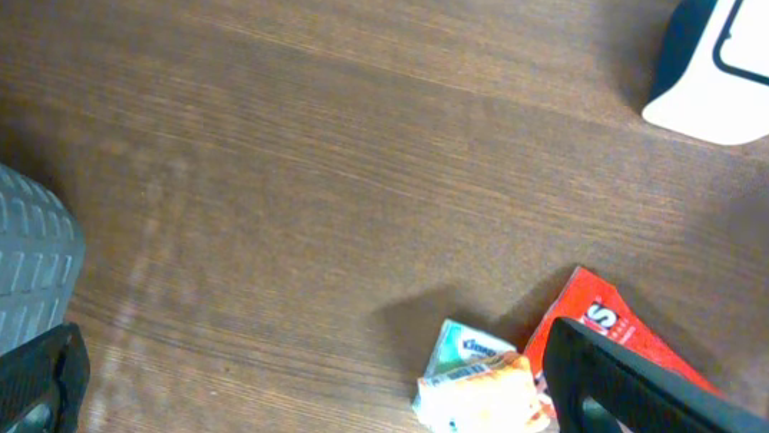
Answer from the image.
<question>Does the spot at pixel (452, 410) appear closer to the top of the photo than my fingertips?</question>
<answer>No.</answer>
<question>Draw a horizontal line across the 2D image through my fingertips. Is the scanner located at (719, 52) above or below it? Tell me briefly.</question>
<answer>In the 2D image, the scanner located at (719, 52) is above the fingertips.</answer>
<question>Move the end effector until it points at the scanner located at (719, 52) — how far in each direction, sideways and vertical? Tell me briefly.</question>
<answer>Go 30 cm to the right and 1 cm up.</answer>
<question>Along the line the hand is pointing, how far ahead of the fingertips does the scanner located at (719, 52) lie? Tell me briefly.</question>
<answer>29 cm ahead.</answer>
